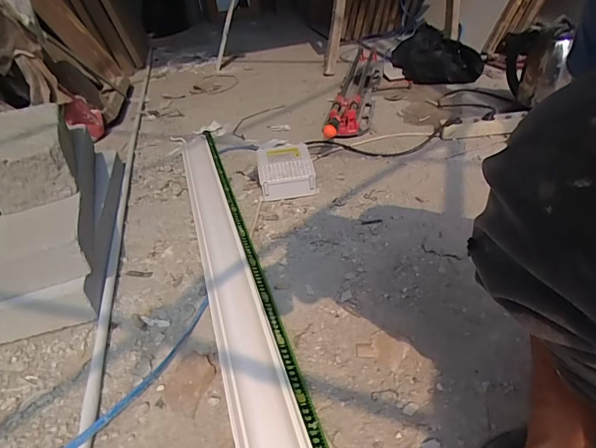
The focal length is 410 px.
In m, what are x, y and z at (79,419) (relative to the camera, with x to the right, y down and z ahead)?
(-0.309, 0.276, 0.579)

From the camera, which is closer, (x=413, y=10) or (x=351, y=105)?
(x=351, y=105)

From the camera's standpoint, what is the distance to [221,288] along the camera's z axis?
0.747 m

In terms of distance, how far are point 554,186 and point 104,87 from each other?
5.915ft

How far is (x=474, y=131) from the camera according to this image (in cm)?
118.3

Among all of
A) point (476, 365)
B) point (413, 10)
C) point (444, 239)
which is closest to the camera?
point (476, 365)

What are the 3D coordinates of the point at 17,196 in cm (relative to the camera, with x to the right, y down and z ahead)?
(-50.4, -5.0, 73.7)

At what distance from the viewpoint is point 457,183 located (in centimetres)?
99.2

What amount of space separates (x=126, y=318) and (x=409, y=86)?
1374mm

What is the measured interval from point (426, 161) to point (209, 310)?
2.360 ft

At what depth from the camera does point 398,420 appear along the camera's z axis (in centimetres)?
53.0

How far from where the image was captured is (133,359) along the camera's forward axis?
0.652 m

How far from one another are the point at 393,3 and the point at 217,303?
2207 mm

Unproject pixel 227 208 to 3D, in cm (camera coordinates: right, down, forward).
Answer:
(-16.4, -3.6, 95.0)

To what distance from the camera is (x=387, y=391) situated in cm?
56.5

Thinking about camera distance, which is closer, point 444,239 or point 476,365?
point 476,365

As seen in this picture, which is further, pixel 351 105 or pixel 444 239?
pixel 351 105

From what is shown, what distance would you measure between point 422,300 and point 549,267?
1.745ft

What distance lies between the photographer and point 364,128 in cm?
129.7

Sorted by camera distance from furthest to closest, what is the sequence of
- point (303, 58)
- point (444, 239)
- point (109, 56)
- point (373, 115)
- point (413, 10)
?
1. point (413, 10)
2. point (303, 58)
3. point (109, 56)
4. point (373, 115)
5. point (444, 239)

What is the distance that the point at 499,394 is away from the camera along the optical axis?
1.796ft

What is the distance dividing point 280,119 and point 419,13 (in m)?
1.476

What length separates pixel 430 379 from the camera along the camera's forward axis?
22.65 inches
